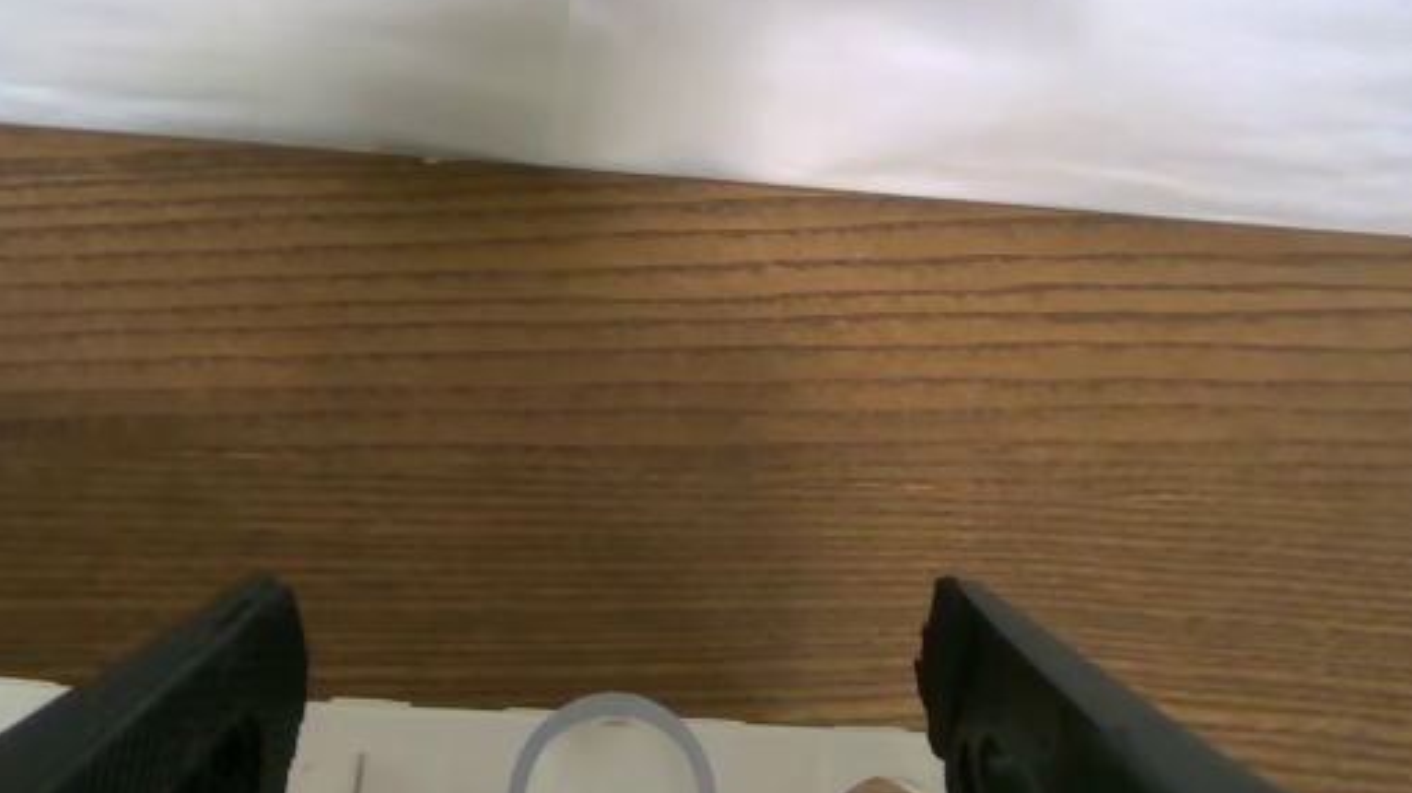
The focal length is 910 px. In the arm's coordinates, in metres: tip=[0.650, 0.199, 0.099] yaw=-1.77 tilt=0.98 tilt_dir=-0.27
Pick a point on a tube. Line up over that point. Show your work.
Tube: pixel (612, 711)
Spot straight below the gripper: (558, 724)
Gap right in the image ~ 0.012 m
Gap up in the image ~ 0.003 m
Image right, in the arm's axes = (cos(yaw), sin(yaw)) = (cos(-1.77), sin(-1.77)) = (-0.198, -0.980)
Image up, in the arm's axes = (-sin(yaw), cos(yaw)) = (0.980, -0.198)
Move = gap right * image right + gap up * image up = 0.012 * (-0.198, -0.980) + 0.003 * (0.980, -0.198) = (0.001, -0.012) m
New position = tip + move = (0.650, 0.199) + (0.001, -0.012) = (0.651, 0.187) m
Distance to move = sqrt(0.001**2 + (-0.012)**2) = 0.012 m
Lined up to begin with (within 0.02 m)? 0.012 < 0.02, so yes
